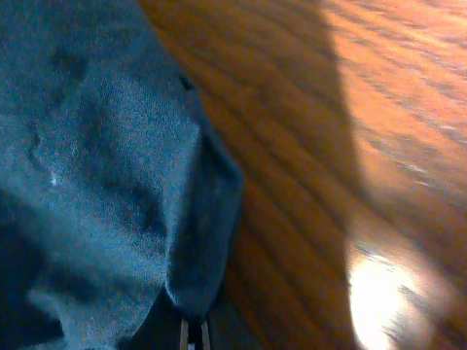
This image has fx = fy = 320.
In end-effector coordinates, the vertical delta from the gripper's pointing axis to the navy cloth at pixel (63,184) is 14 millimeters up.
With respect to the fingers, the navy cloth is located on the left.
